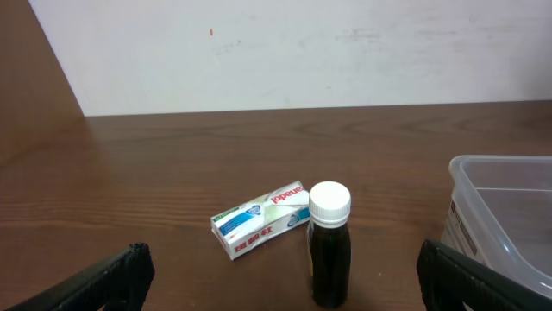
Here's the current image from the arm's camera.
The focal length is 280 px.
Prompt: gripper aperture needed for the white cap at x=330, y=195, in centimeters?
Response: approx. 2.8 cm

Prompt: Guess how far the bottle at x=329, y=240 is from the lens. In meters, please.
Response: approx. 0.200 m

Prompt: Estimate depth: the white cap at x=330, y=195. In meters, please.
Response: approx. 0.197 m

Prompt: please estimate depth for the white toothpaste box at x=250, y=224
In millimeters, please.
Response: approx. 288 mm

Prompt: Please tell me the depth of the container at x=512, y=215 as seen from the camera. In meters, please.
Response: approx. 0.266 m

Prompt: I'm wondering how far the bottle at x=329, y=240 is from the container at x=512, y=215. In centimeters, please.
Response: approx. 20.0 cm

